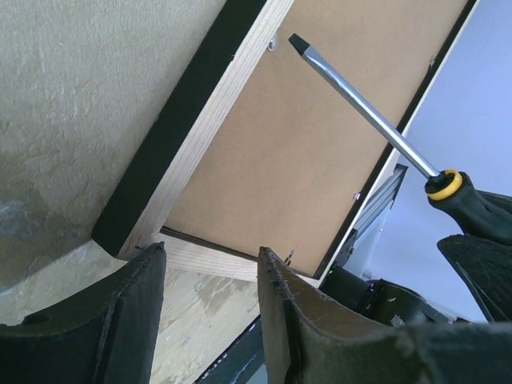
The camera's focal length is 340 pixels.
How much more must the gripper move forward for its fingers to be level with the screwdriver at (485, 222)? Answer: Still 15 millimetres.
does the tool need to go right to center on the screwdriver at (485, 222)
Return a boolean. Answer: True
